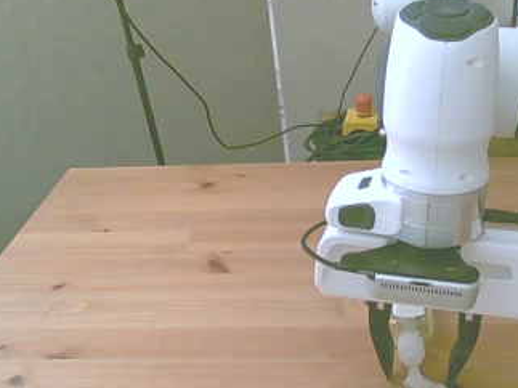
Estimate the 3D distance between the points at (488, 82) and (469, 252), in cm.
14.6
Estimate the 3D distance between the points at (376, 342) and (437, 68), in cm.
27.8
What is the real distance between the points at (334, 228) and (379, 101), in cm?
11.3
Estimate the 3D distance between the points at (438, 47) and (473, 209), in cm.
13.2
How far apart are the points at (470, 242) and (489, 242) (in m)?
0.015
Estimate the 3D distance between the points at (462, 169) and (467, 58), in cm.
8.4
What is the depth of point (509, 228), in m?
0.520
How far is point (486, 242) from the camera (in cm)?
51.5
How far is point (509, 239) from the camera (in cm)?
51.3
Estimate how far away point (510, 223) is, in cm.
51.7
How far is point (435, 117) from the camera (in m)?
0.449
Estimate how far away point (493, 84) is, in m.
0.454
